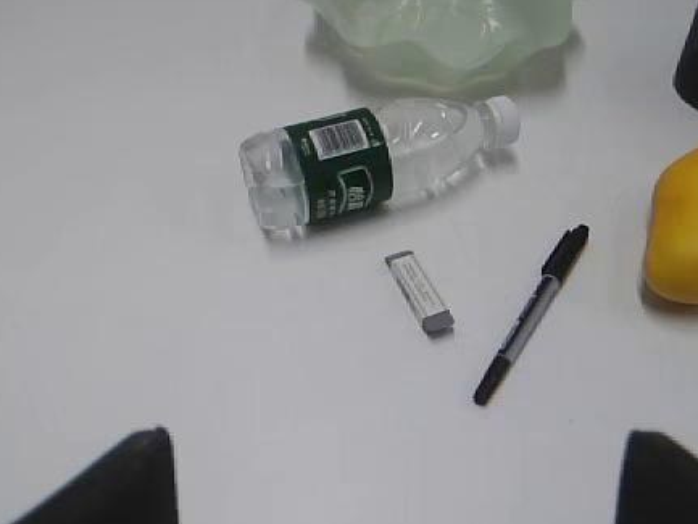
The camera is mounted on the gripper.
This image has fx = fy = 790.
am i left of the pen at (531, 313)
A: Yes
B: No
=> A: Yes
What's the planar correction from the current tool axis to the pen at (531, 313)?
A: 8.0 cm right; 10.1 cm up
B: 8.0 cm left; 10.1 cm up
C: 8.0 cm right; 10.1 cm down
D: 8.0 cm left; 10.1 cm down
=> C: 8.0 cm right; 10.1 cm down
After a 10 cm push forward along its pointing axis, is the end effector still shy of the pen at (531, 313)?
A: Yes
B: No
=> A: Yes
